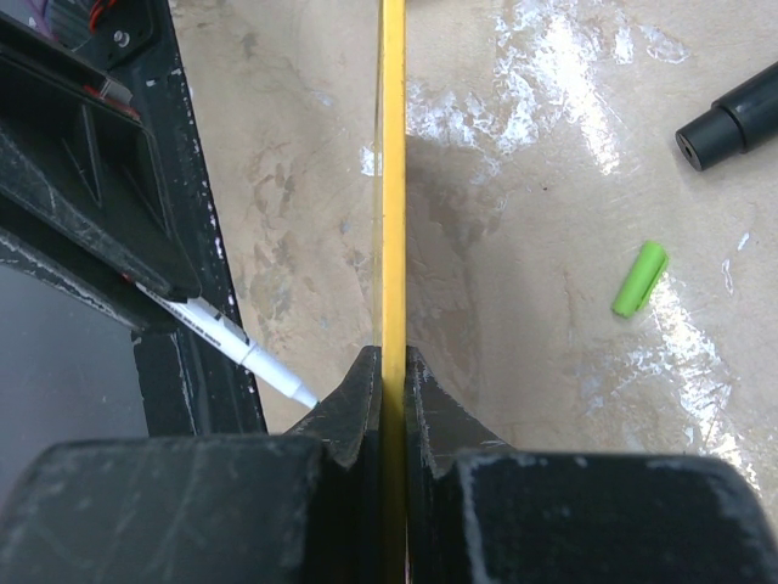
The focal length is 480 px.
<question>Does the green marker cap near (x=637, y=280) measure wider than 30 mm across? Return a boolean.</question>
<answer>False</answer>
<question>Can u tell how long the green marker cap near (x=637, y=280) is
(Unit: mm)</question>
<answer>43 mm.</answer>
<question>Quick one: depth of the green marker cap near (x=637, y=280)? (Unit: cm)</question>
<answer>25.6 cm.</answer>
